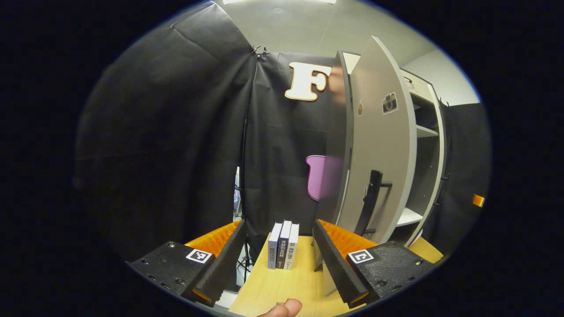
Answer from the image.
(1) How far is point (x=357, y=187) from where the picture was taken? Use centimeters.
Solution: The depth is 29.9 centimeters.
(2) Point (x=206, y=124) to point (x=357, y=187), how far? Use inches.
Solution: Roughly 20.6 inches in a straight line.
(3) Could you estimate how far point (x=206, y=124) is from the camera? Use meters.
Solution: About 0.444 meters.
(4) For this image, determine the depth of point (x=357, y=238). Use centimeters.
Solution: Point (x=357, y=238) sits about 9.1 centimeters away.
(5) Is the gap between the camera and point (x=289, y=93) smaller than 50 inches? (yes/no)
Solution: yes
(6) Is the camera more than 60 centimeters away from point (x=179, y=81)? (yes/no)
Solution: no
